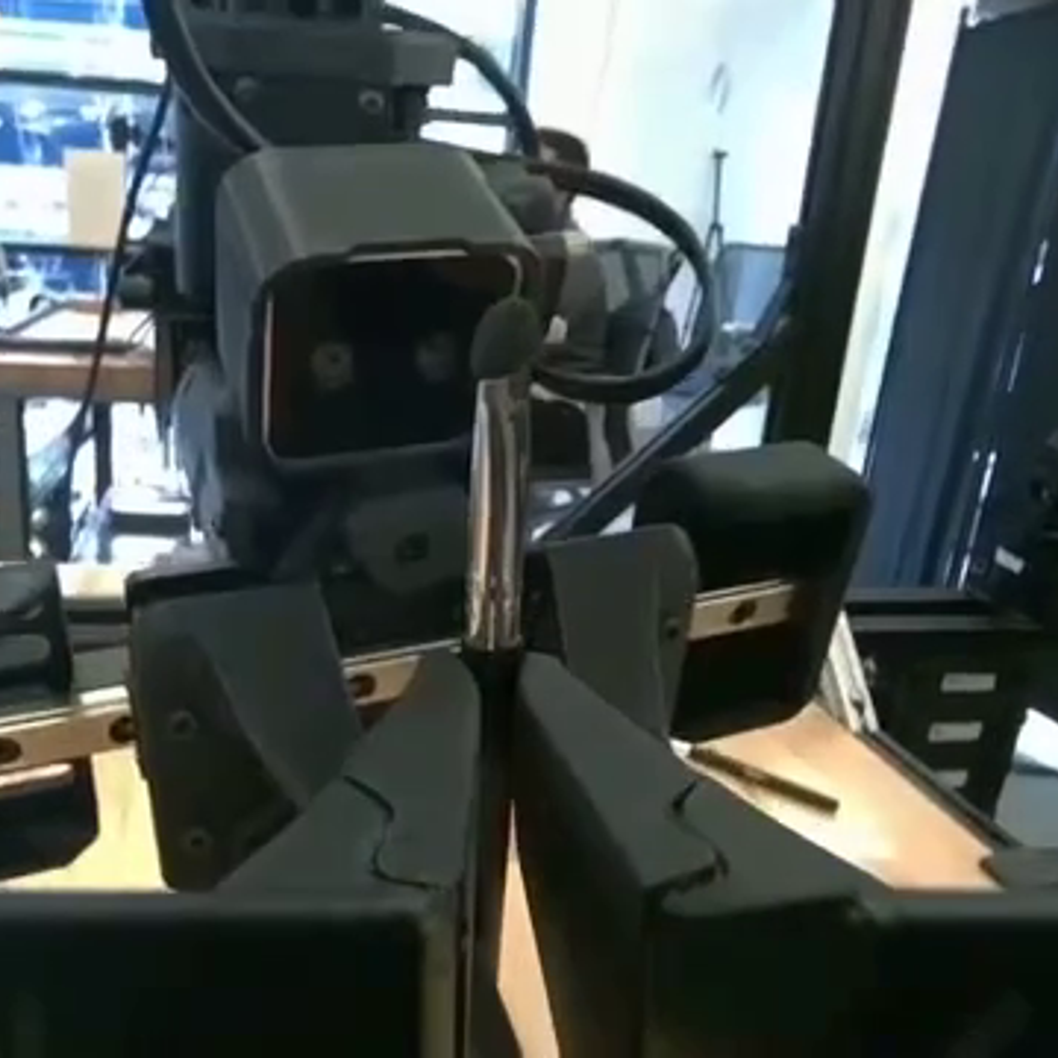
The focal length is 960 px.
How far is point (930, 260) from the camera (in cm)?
267.8
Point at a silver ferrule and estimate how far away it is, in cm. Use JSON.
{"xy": [504, 401], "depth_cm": 10.6}
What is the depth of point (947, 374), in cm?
260.5
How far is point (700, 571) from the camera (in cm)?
18.7
